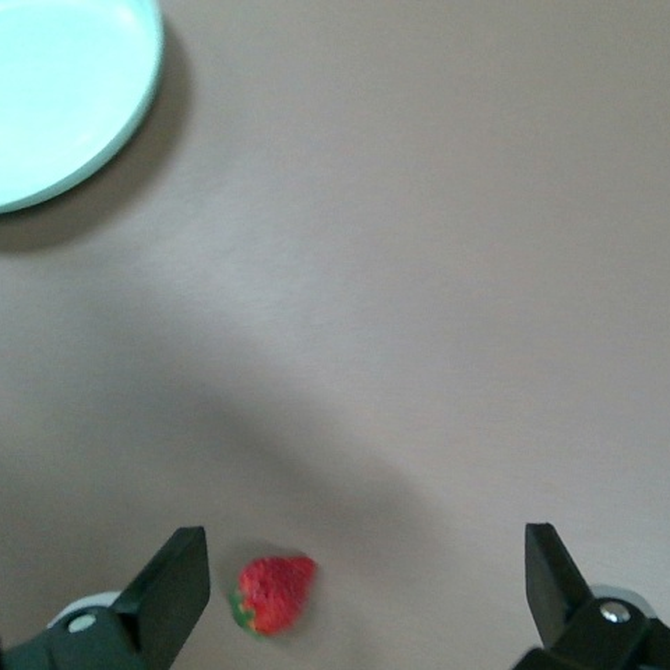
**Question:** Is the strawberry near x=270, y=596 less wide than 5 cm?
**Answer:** Yes.

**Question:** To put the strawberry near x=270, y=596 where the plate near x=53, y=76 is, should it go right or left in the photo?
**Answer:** Left.

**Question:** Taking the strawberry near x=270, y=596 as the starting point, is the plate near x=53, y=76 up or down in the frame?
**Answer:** Up.

